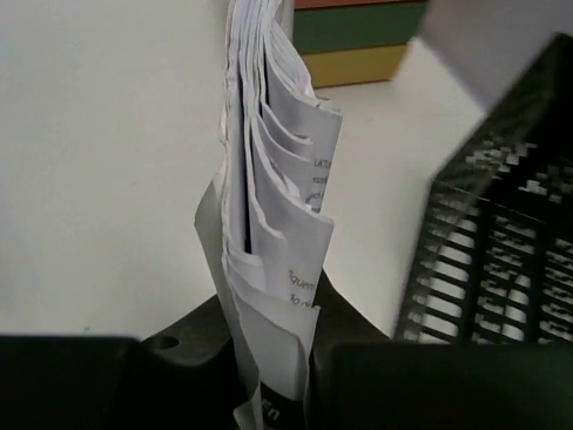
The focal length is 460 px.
- For the log: distance between point (76, 147) and point (195, 6)? [cm] Leave out the unit.
= 29.0
- How far off is point (416, 427) from whoever took this picture? [cm] Leave out the unit.
= 3.0
- How far does the camera sit from point (418, 108)? [cm] Leave out the unit.
= 67.1
- Check whether point (195, 6) lies at a greater depth than point (437, 303).
= Yes
